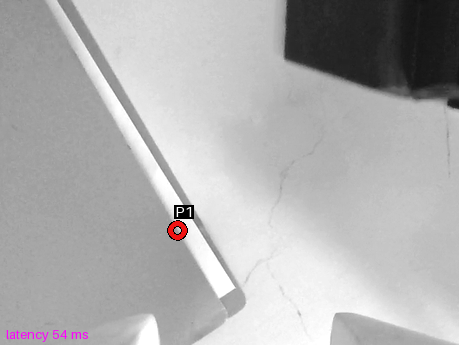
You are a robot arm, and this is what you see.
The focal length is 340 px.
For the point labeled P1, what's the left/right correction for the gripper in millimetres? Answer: Left: 34 millimetres.
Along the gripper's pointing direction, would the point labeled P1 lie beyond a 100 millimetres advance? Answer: No.
